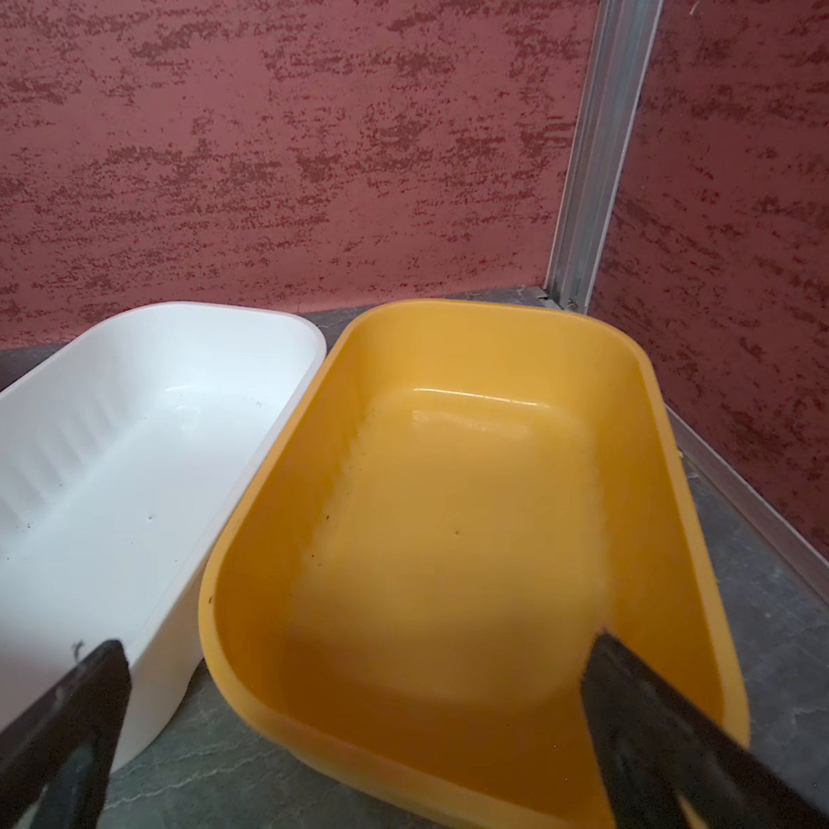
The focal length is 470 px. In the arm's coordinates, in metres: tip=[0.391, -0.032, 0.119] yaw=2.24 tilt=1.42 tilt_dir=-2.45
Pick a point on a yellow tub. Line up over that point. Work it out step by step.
Yellow tub: at (465, 519)
Where the gripper would land: (358, 756)
Offset right in the picture ≈ 0.055 m
Offset up in the picture ≈ 0.118 m
Picture right, in the arm's axes = (cos(yaw), sin(yaw)) = (cos(2.24), sin(2.24)) = (-0.620, 0.784)
Picture up, in the arm's axes = (-sin(yaw), cos(yaw)) = (-0.784, -0.620)
Move = offset right × picture right + offset up × picture up = 0.055 × (-0.620, 0.784) + 0.118 × (-0.784, -0.620) = (-0.127, -0.030) m
Target = tip + move = (0.391, -0.032) + (-0.127, -0.030) = (0.264, -0.062) m
Distance to move = √((-0.127)² + (-0.030)²) = 0.130 m
Lined up before moving (within 0.02 m)? 0.130 ≥ 0.02, so no
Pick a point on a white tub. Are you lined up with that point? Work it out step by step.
White tub: at (27, 545)
Where the gripper would land: (358, 756)
Offset right in the picture ≈ -0.183 m
Offset up in the picture ≈ 0.119 m
Picture right, in the arm's axes = (cos(yaw), sin(yaw)) = (cos(2.24), sin(2.24)) = (-0.620, 0.784)
Picture up, in the arm's axes = (-sin(yaw), cos(yaw)) = (-0.784, -0.620)
Move = offset right × picture right + offset up × picture up = -0.183 × (-0.620, 0.784) + 0.119 × (-0.784, -0.620) = (0.020, -0.217) m
Target = tip + move = (0.391, -0.032) + (0.020, -0.217) = (0.411, -0.249) m
Distance to move = √(0.020² + (-0.217)²) = 0.218 m
Lined up (within 0.02 m)? 0.218 ≥ 0.02, so no
